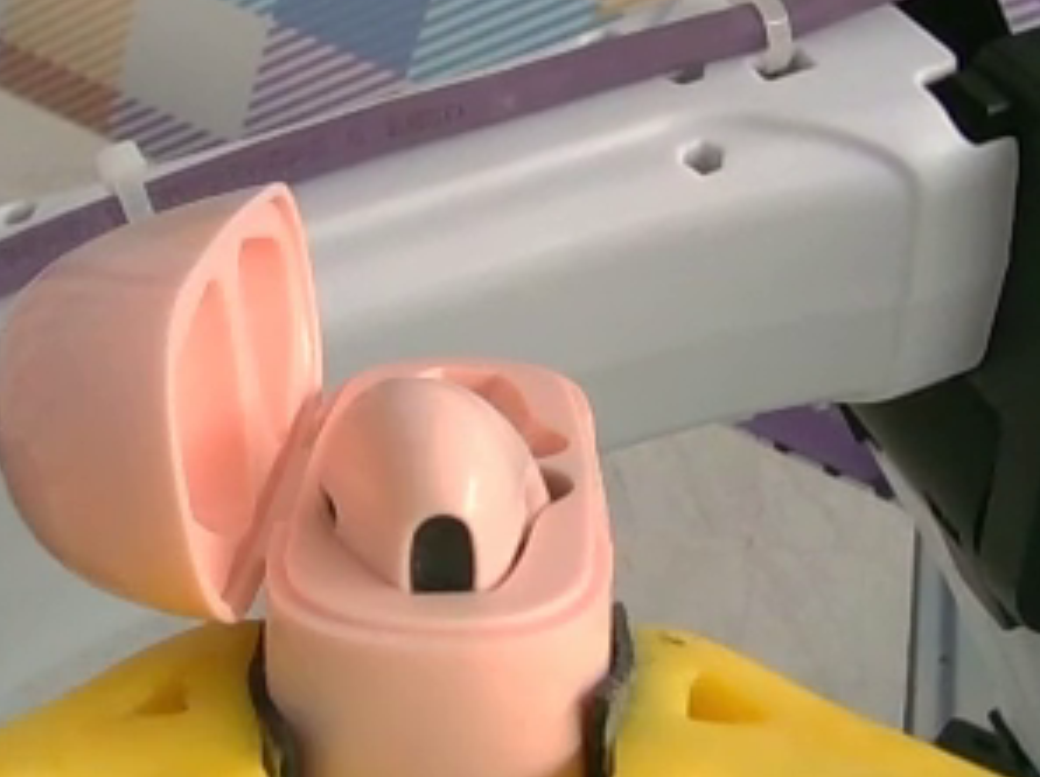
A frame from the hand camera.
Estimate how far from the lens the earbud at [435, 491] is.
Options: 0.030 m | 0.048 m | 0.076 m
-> 0.076 m
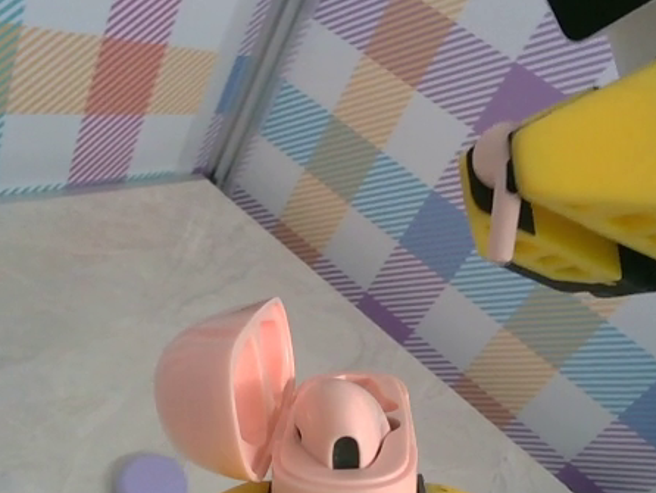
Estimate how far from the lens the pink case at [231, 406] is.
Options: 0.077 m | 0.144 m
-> 0.077 m
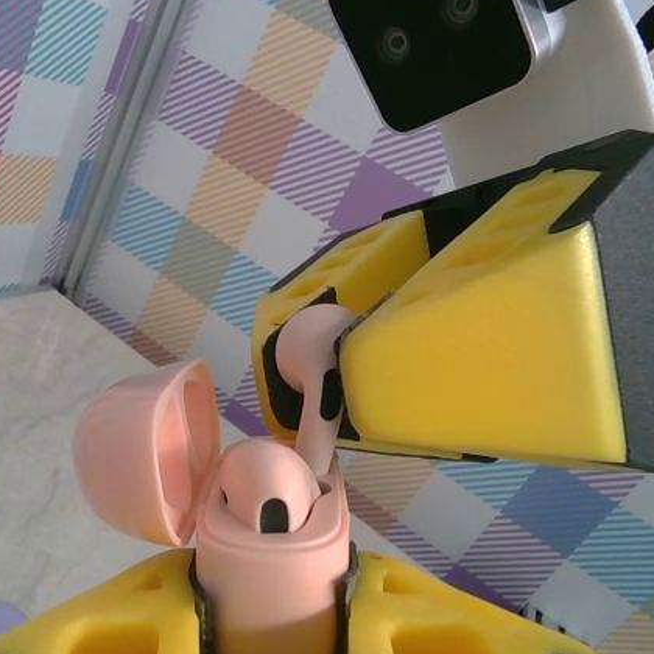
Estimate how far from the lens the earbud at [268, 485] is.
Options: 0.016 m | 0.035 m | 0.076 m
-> 0.076 m
